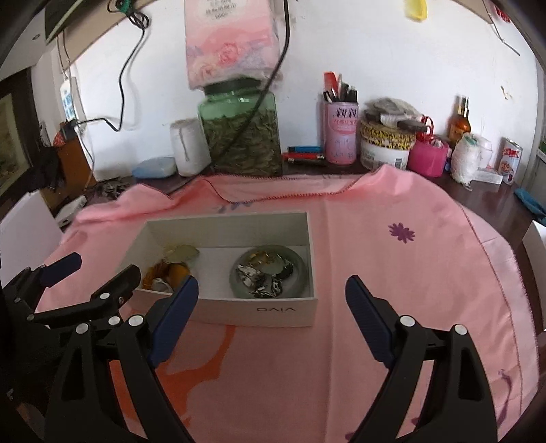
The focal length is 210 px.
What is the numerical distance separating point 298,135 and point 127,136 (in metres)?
0.441

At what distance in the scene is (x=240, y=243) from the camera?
22.5cm

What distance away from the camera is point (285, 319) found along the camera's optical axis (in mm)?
143

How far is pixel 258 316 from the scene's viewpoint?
0.142 metres

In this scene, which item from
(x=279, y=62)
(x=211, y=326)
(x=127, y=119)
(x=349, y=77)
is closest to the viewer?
(x=211, y=326)

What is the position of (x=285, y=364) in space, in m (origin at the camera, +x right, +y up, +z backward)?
(0.011, -0.106, -0.130)

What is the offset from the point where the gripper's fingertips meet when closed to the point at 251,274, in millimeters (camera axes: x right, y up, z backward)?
(-18, -9, -50)

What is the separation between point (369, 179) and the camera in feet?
0.891

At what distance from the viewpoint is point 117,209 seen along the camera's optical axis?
294 millimetres

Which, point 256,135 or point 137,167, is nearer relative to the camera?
point 256,135

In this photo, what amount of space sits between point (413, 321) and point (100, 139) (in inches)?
28.80

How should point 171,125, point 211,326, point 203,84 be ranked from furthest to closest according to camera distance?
point 171,125, point 203,84, point 211,326

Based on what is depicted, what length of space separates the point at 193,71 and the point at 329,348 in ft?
1.186

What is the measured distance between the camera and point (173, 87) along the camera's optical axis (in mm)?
346

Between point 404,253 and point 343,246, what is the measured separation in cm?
7.1

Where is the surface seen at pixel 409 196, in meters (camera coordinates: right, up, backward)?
(0.207, 0.040, -0.262)

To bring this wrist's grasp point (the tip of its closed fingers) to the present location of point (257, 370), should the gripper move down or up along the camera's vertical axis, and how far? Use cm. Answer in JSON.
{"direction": "down", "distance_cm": 7.4}

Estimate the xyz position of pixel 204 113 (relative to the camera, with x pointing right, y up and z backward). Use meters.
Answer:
(-0.099, 0.164, -0.272)

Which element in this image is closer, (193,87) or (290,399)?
(290,399)

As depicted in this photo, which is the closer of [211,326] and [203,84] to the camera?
[211,326]

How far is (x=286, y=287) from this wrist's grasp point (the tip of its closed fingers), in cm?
5.5

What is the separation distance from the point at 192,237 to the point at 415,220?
0.278 m

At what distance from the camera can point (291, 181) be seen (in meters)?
0.302

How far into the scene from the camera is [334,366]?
123 mm

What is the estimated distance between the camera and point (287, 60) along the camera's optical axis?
0.300 meters

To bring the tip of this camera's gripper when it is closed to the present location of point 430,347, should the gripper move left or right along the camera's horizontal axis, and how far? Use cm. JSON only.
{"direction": "right", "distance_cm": 6.1}

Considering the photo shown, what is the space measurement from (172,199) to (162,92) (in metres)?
0.280
